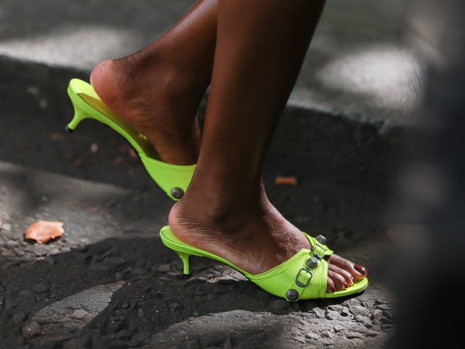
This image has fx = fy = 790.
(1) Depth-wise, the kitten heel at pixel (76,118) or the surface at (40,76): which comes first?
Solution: the kitten heel at pixel (76,118)
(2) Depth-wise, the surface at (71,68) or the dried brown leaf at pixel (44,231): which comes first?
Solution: the dried brown leaf at pixel (44,231)
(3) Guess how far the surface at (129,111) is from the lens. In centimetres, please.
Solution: 96.6cm
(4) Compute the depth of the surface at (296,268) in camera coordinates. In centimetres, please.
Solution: 90.5cm
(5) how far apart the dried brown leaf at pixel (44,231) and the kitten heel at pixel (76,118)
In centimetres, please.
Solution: 15.2cm
